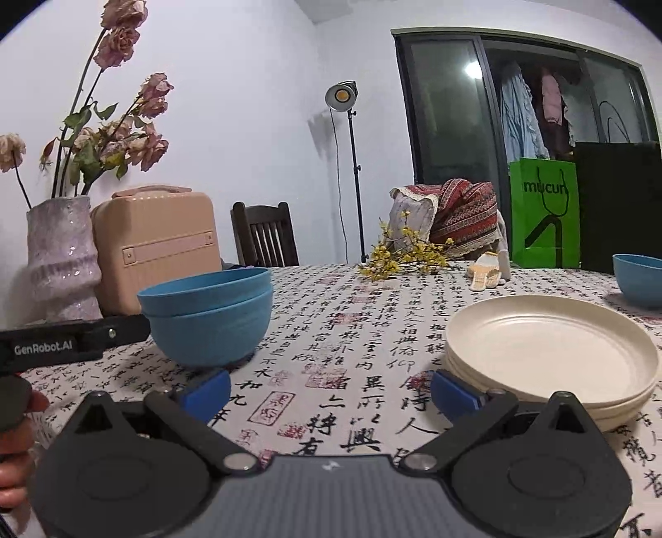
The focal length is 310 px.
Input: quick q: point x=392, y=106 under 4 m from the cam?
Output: Yes.
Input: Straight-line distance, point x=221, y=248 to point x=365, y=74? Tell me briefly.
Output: Taking depth into account, point x=221, y=248 and point x=365, y=74 are 1.80 m apart.
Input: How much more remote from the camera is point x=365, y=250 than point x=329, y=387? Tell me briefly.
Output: From the camera, point x=365, y=250 is more distant than point x=329, y=387 by 1.81 m.
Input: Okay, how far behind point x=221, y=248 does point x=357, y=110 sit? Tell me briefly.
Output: How much farther point x=357, y=110 is than point x=221, y=248 from the camera: 0.87 m.
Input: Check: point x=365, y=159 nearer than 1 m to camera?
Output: No.
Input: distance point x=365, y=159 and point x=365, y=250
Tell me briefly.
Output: The 3D distance between point x=365, y=159 and point x=365, y=250 comes to 0.65 m.
